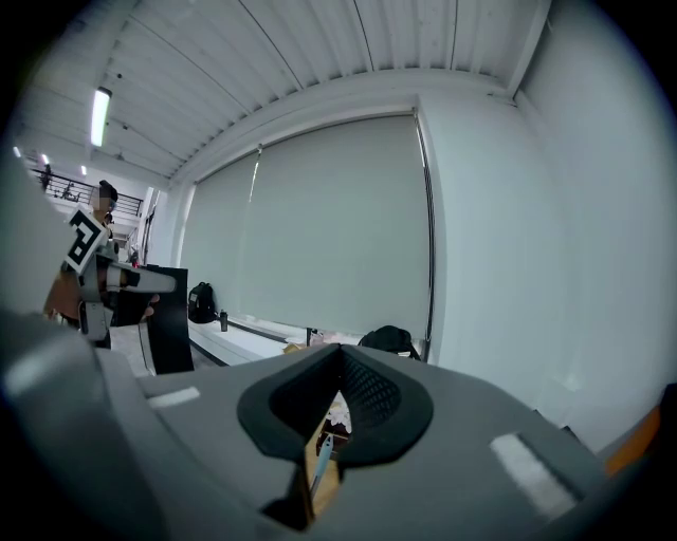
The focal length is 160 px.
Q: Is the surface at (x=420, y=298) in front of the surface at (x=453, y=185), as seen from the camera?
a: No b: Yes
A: a
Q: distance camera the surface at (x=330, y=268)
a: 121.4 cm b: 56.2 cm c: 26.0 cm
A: a
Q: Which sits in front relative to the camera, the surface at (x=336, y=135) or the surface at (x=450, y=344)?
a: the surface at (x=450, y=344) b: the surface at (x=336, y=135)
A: a
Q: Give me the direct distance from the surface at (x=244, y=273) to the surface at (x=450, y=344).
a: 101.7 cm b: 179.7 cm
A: b
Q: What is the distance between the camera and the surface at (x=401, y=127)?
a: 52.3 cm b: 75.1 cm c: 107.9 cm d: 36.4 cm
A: c
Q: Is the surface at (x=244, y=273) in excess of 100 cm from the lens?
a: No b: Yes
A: b
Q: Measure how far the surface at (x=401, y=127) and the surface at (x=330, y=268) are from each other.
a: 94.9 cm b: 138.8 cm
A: b
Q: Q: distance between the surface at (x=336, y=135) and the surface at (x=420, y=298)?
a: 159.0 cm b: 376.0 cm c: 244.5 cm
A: a
